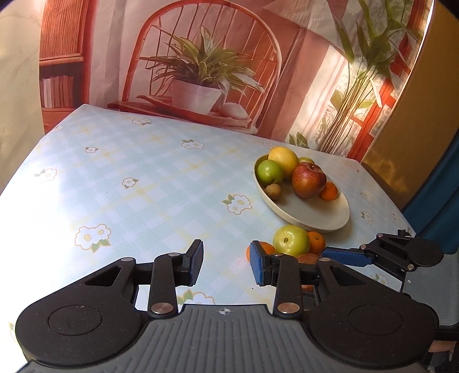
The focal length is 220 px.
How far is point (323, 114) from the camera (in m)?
0.628
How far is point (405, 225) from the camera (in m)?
0.426
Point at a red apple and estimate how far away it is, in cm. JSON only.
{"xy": [308, 176], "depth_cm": 32.9}
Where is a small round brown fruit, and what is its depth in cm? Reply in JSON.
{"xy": [273, 190], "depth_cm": 33.0}
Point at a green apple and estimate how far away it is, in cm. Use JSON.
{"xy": [290, 240], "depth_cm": 24.3}
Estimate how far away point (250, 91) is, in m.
0.555
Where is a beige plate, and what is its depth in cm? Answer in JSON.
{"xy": [316, 214], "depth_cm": 34.6}
